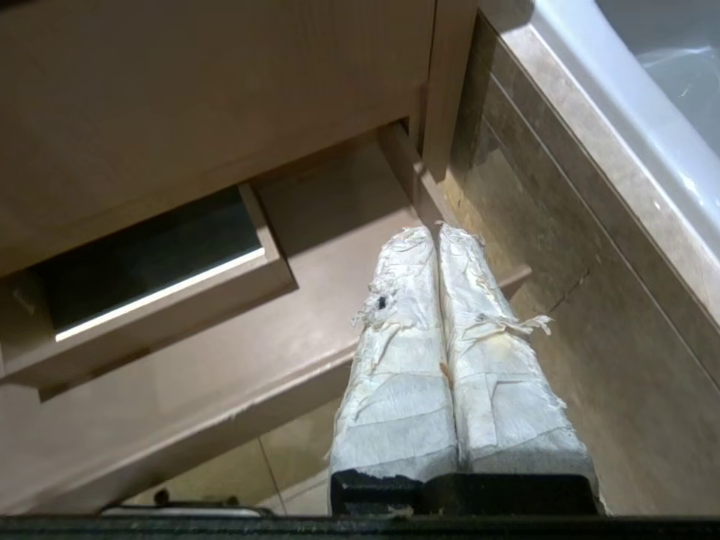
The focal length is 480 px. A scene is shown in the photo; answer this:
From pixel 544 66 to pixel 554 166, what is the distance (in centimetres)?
11.5

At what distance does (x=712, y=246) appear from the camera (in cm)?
43.4

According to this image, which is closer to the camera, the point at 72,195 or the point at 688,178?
the point at 688,178

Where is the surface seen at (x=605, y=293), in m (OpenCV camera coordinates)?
(0.298, 0.029, 0.565)

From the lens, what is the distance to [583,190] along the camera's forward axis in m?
0.528

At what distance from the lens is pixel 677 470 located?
0.570 m

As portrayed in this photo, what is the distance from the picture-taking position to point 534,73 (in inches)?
21.26

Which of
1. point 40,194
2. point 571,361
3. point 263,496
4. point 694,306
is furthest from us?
point 263,496

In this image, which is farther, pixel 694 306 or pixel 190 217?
pixel 190 217

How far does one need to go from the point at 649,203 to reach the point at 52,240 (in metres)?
0.694

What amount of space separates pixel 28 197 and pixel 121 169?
9.8 centimetres

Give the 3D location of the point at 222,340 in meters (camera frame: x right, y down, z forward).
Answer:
(-0.216, 0.112, 0.778)

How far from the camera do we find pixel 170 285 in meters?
0.809

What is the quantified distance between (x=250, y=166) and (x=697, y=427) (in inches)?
24.67

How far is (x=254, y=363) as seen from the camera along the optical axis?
76.2 cm

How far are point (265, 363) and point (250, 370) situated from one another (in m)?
0.025

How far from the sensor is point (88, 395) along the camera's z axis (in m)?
0.762

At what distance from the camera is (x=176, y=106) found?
0.527m

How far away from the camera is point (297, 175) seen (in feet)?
2.827

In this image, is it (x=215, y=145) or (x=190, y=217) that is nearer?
(x=215, y=145)

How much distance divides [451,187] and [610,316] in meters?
0.426

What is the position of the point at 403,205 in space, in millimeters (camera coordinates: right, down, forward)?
(75, -112, 834)

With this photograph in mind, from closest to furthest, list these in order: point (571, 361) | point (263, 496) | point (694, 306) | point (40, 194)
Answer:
1. point (694, 306)
2. point (40, 194)
3. point (571, 361)
4. point (263, 496)
